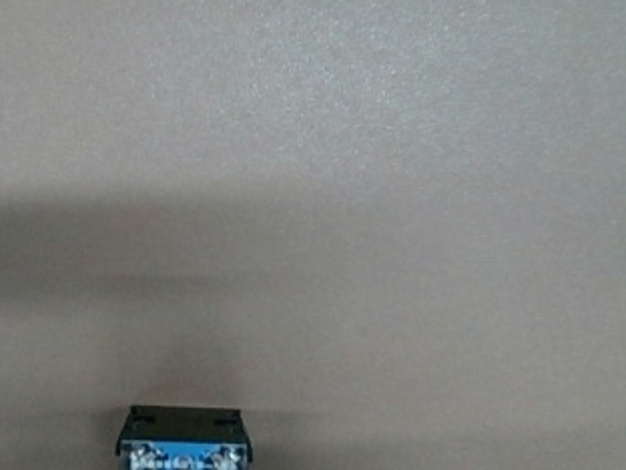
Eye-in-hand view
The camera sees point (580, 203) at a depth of 0.233m.
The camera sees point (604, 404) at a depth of 0.241m.
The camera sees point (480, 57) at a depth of 0.224m.
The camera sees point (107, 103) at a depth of 0.212m.
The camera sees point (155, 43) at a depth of 0.212m.
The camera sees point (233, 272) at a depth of 0.222m.
